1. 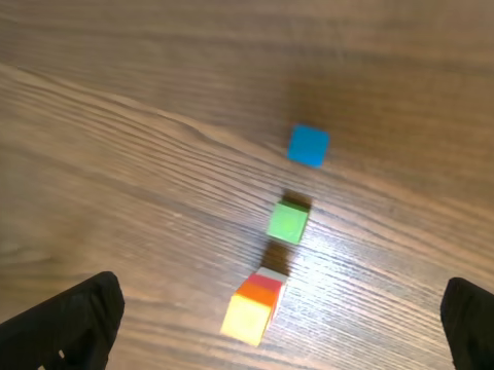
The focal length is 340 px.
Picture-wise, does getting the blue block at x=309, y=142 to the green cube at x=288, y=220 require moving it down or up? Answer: down
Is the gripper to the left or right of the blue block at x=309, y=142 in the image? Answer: left
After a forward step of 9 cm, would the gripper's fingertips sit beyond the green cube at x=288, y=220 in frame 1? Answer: no
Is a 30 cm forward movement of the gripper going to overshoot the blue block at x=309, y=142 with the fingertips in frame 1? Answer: yes
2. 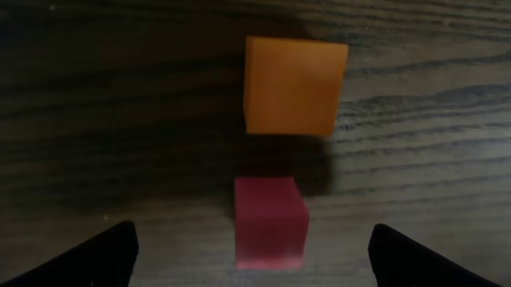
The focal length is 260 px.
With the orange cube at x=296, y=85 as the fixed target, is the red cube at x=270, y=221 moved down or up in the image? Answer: up
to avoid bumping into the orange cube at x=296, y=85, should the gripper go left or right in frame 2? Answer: left
